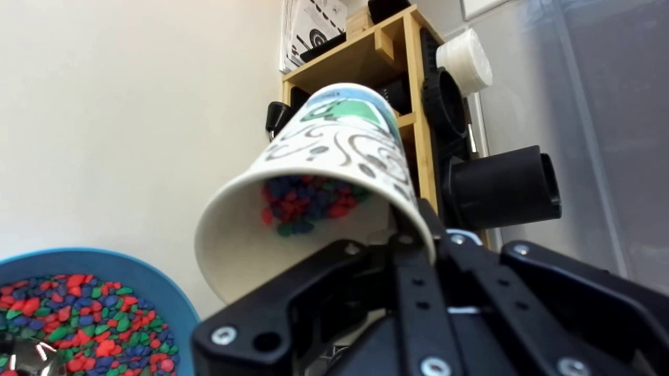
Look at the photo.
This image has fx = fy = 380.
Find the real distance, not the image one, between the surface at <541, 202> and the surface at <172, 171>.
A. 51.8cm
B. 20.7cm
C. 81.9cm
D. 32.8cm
D
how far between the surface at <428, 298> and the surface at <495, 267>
2.6cm
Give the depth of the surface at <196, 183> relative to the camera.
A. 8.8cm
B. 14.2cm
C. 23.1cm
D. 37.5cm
D
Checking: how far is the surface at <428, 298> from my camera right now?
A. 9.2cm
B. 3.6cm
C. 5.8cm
A
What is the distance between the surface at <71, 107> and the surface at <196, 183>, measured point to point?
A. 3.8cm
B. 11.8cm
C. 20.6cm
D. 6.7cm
B
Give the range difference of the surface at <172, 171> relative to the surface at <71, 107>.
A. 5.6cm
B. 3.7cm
A
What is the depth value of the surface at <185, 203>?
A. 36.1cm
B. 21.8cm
A
